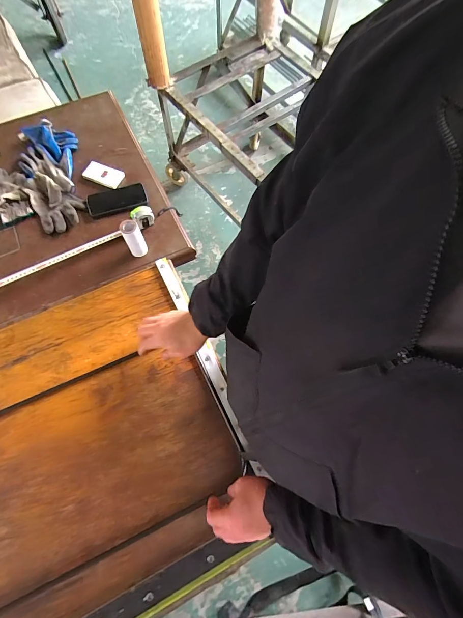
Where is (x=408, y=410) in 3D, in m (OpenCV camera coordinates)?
(0.115, 0.066, 0.199)

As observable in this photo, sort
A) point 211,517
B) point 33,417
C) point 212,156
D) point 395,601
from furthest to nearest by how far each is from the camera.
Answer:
point 212,156, point 33,417, point 211,517, point 395,601

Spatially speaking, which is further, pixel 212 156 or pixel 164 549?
pixel 212 156

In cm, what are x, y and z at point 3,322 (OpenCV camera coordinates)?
(-54.1, 3.3, 72.5)

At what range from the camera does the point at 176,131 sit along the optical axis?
6.528 feet

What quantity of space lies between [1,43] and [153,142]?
2.598 feet

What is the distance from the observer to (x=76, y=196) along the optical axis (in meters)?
0.839

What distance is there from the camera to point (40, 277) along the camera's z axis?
0.747 meters

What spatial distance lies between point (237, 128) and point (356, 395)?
49.68 inches

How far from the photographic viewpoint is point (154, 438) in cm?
63.7

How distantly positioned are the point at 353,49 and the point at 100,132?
94.1 cm

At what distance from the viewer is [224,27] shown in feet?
6.380

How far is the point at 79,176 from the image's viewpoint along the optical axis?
867 millimetres

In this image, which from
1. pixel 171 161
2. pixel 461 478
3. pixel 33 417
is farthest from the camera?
pixel 171 161

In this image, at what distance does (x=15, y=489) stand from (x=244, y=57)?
1.700 meters

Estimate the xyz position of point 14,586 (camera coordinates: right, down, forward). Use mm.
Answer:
(-389, 496, 547)

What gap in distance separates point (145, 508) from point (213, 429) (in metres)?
0.191

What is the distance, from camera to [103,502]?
0.594m

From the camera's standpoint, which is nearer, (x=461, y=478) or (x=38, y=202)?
(x=461, y=478)

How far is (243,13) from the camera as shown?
6.730 ft

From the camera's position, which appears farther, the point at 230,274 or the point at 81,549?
the point at 81,549

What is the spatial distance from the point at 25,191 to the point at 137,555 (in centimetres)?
91.3

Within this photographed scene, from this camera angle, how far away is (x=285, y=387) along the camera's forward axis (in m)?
0.323
